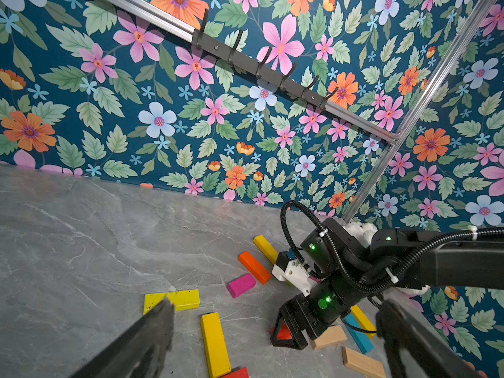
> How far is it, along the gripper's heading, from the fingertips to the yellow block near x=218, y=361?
Looks like 12 cm.
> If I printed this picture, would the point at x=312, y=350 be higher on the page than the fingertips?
No.
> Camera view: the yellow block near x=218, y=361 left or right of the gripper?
The yellow block near x=218, y=361? left.
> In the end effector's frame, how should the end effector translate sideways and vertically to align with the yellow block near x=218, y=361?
Go 10 cm to the left and 28 cm down.
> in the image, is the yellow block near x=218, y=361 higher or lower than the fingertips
The yellow block near x=218, y=361 is lower in the image.
